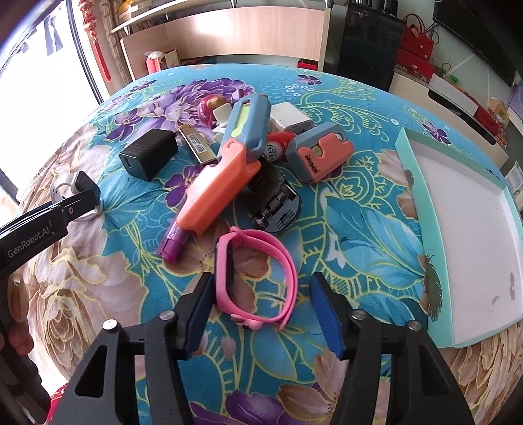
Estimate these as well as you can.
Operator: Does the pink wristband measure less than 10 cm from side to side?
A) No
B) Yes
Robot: B
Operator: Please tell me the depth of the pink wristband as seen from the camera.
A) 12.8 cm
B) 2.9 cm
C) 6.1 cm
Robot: A
